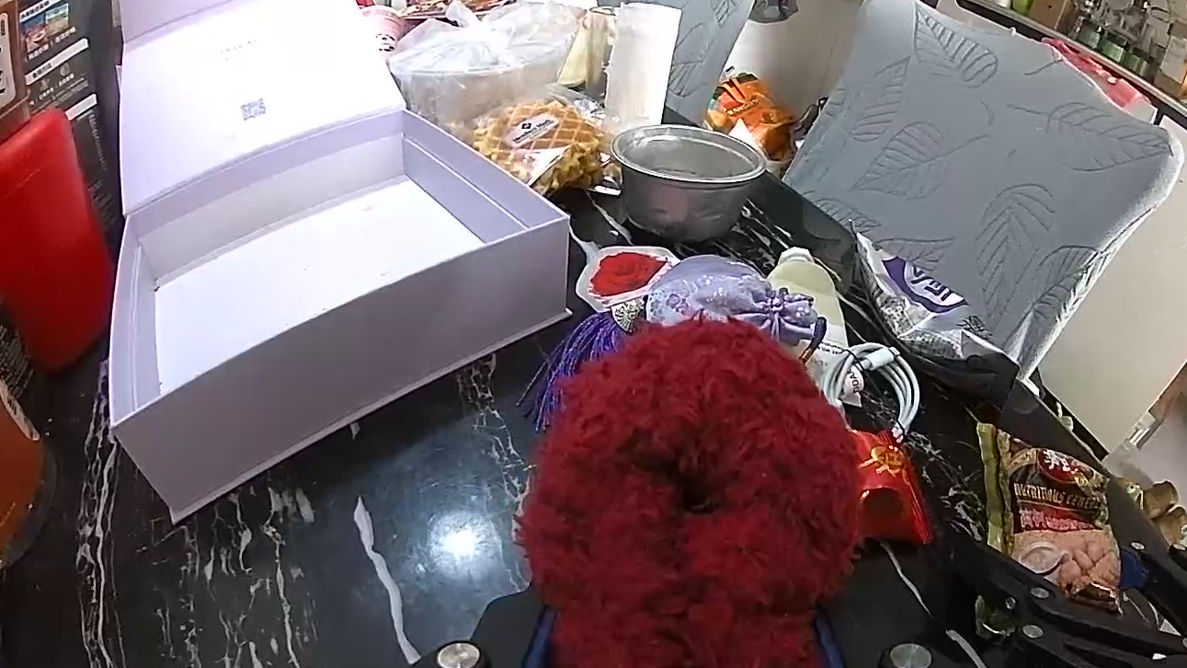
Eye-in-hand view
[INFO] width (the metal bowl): 77mm.
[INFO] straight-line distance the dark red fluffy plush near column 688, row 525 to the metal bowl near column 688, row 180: 258mm.
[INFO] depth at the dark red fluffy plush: 85mm.
